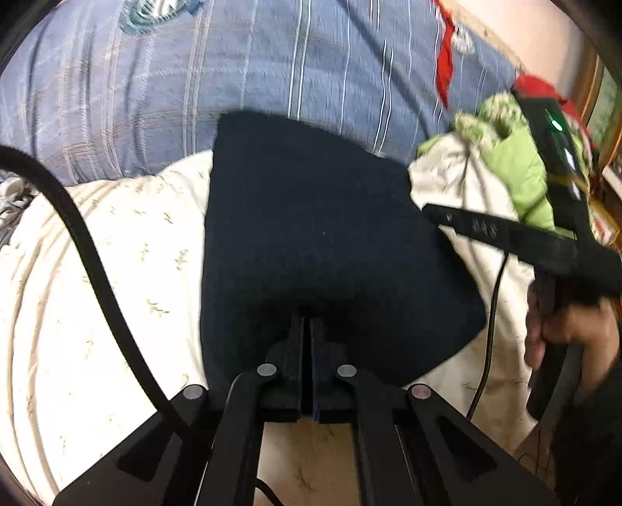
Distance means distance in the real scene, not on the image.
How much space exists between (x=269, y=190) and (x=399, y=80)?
0.346 meters

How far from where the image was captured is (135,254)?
20.6 centimetres

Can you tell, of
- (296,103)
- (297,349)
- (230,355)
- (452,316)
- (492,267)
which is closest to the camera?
(297,349)

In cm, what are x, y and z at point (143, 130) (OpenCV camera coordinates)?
(-25.2, -20.1, 26.9)

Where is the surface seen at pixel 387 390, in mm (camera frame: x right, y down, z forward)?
(25, 41, 64)

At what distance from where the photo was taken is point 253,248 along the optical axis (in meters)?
0.169

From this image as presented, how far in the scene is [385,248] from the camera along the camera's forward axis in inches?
7.17

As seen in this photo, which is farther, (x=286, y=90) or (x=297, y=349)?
(x=286, y=90)

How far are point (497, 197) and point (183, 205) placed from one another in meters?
0.464

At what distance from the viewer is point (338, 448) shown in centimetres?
13.8

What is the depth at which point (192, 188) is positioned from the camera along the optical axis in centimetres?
28.0

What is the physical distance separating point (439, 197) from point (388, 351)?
1.057 feet

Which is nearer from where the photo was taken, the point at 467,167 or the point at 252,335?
the point at 252,335

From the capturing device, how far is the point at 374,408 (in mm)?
56

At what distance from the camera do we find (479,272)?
0.270m

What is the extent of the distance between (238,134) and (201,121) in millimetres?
95

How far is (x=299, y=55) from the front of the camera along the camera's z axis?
27.3 centimetres
